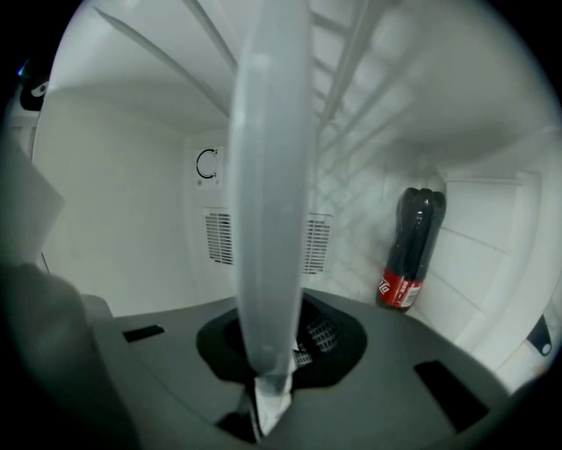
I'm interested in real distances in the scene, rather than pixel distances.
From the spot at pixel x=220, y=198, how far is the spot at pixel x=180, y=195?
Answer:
0.067 m
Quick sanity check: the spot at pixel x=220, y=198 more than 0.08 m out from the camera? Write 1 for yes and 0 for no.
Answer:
1
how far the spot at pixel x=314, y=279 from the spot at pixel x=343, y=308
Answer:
0.143 m
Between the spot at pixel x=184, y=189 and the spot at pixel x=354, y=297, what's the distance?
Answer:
0.337 m
